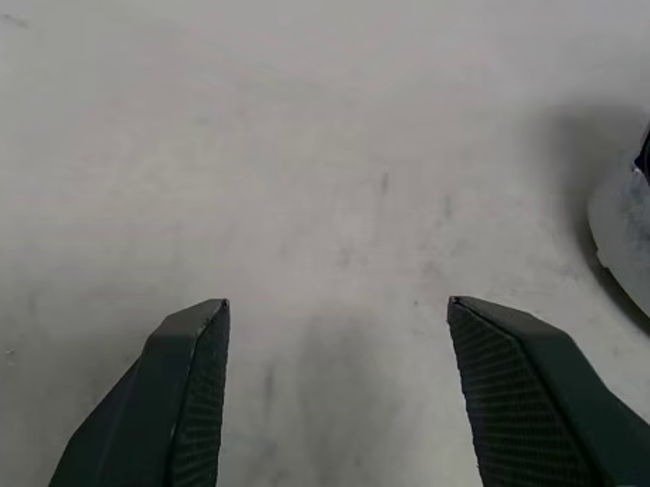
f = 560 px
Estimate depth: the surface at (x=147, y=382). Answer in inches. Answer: approx. 2.6 inches
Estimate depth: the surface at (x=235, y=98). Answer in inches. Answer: approx. 6.8 inches
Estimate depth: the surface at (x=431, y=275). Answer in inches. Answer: approx. 6.0 inches
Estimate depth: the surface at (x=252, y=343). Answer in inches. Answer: approx. 5.0 inches
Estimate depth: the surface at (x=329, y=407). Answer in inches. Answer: approx. 4.9 inches
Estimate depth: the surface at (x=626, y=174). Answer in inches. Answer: approx. 6.2 inches
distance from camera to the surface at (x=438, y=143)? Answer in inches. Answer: approx. 7.3 inches
